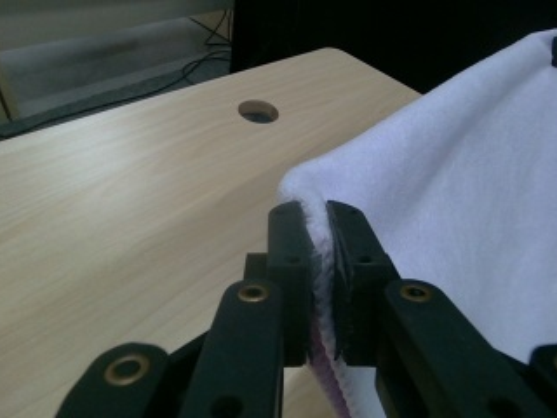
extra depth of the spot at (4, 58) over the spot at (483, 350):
1486 mm
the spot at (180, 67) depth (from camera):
1779 mm
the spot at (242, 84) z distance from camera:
492 mm
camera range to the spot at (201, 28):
2074 mm
